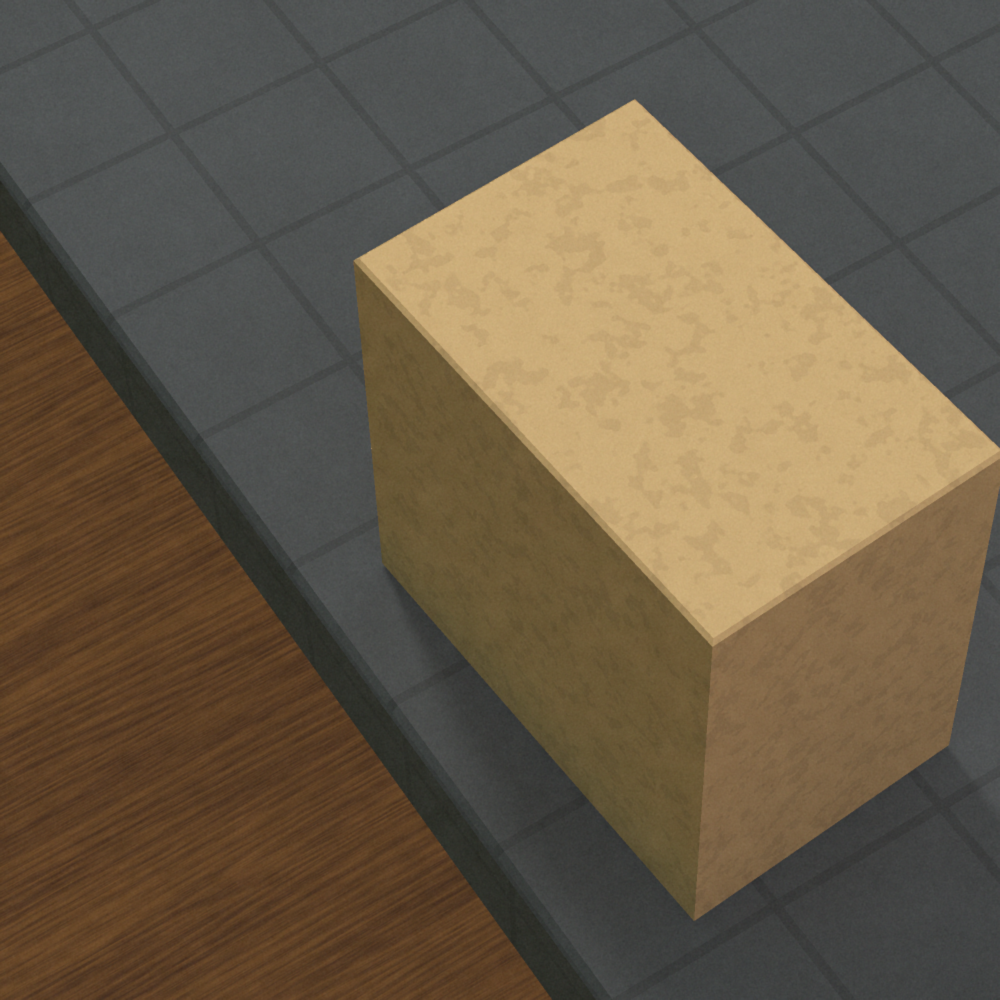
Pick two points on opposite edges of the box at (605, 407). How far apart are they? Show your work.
Physical span ≈ 14.1 cm
Edge pixels: (436, 213), (917, 765)
Apparent span = √((917 − 436)² + (765 − 213)²) = 732 px
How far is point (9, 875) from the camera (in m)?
1.503
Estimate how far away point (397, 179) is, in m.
0.664
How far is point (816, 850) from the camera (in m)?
0.566
